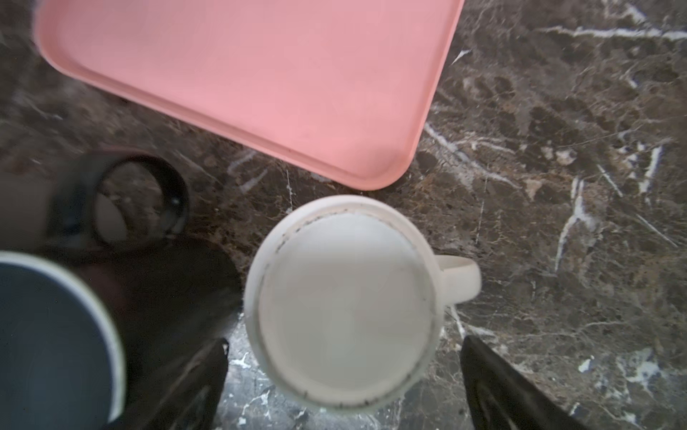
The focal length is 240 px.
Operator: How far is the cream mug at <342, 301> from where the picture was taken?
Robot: 0.094 metres
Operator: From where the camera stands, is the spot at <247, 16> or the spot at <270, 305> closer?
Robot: the spot at <270, 305>
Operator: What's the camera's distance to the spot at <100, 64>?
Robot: 0.170 metres
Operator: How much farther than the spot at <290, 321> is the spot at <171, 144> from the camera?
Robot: 0.080 metres
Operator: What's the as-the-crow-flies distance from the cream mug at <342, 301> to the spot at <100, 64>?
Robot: 0.229 metres
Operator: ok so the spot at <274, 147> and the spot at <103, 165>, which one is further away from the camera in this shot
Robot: the spot at <274, 147>
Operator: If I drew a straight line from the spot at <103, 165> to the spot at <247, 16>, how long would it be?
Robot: 0.143 metres
